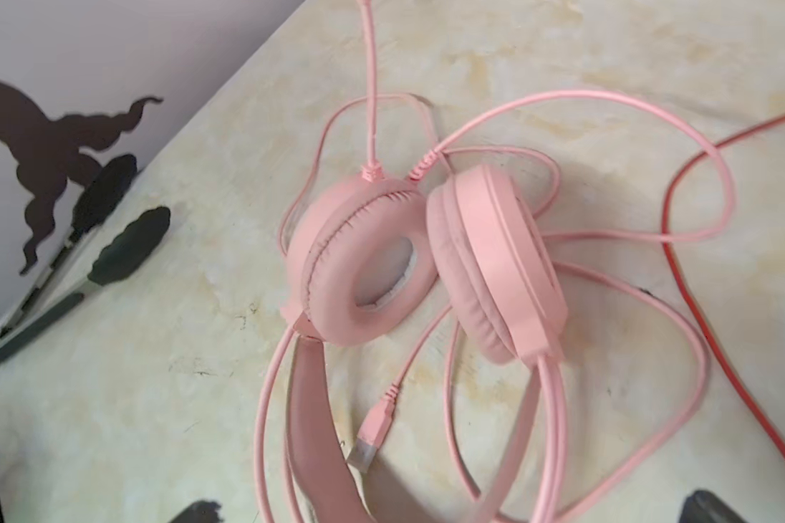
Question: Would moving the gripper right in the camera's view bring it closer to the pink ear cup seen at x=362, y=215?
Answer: no

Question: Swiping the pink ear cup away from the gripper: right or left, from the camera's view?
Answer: left

